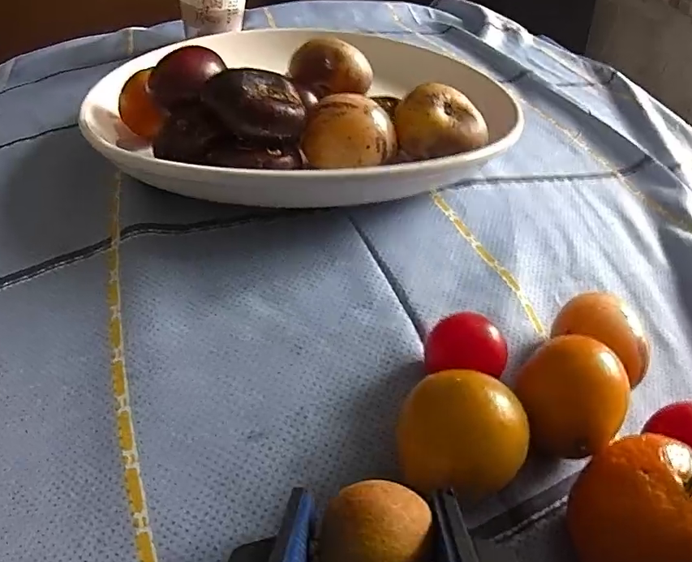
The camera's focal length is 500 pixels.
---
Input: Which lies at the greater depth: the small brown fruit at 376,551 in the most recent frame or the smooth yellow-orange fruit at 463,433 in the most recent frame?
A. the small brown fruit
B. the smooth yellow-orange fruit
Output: B
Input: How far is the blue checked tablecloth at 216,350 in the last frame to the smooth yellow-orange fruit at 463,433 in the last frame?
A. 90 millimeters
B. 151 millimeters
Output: A
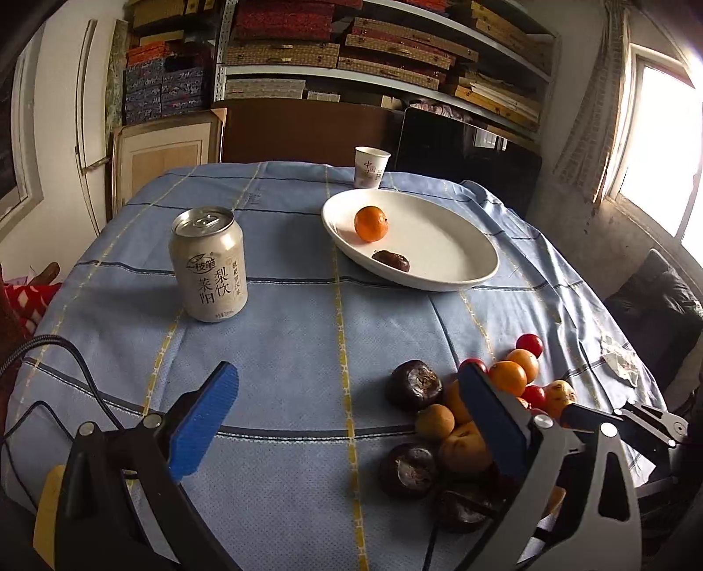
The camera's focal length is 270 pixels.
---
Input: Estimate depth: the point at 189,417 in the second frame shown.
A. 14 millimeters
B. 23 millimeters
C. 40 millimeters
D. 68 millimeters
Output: D
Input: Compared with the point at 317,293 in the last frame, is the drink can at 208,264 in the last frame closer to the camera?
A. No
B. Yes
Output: B
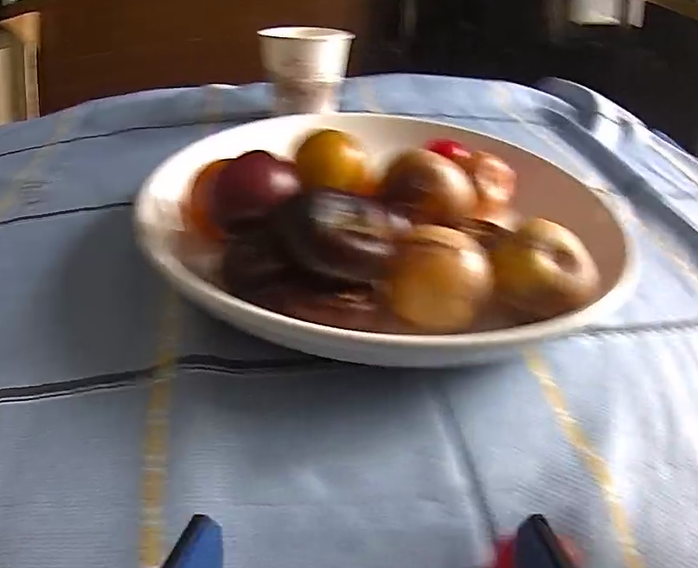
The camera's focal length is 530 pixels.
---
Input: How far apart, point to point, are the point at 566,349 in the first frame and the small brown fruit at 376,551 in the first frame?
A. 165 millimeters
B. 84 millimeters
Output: B
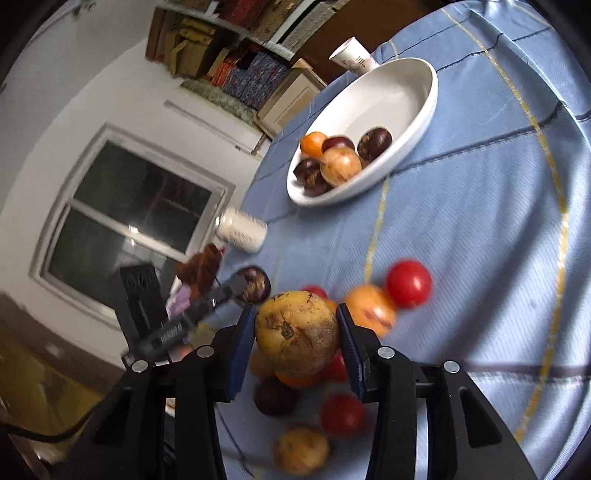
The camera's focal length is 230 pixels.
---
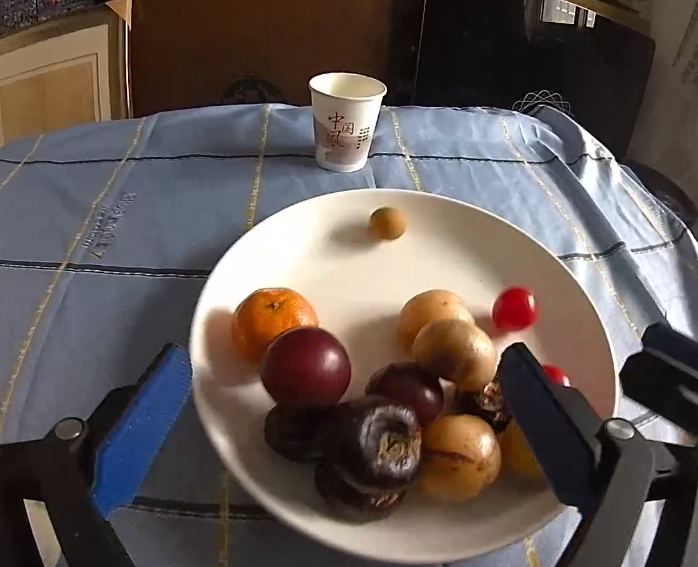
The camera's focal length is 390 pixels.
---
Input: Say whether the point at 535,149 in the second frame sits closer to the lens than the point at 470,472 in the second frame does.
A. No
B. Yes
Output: A
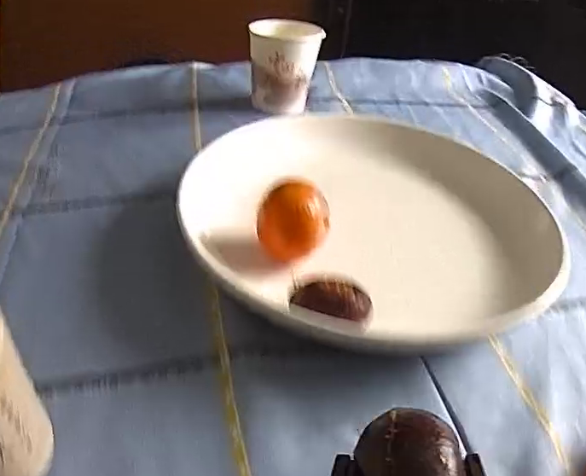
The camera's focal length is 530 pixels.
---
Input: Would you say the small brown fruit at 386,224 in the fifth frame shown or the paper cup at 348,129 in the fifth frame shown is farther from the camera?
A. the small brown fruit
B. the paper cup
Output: B
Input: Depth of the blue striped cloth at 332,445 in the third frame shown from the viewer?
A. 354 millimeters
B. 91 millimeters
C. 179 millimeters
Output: C
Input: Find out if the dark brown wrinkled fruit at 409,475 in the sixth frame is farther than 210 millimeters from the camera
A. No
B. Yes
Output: A
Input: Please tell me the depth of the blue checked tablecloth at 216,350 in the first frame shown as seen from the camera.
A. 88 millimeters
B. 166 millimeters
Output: B
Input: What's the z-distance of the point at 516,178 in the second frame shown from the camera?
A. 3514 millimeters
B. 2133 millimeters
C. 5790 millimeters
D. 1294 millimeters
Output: D
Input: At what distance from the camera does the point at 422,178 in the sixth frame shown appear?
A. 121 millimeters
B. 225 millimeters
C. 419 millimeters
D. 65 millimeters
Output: C
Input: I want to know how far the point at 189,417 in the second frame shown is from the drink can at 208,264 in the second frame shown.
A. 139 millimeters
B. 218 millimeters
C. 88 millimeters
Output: A
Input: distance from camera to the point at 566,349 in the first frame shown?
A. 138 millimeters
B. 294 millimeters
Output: A
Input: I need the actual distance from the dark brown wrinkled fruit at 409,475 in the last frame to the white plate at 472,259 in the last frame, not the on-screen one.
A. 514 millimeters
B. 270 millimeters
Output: B
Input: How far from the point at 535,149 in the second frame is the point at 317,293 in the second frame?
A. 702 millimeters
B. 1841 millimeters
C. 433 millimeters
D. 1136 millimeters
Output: B
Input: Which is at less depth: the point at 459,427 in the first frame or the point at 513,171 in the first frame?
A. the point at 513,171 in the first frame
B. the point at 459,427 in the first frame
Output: B
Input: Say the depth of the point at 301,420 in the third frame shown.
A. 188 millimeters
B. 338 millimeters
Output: A
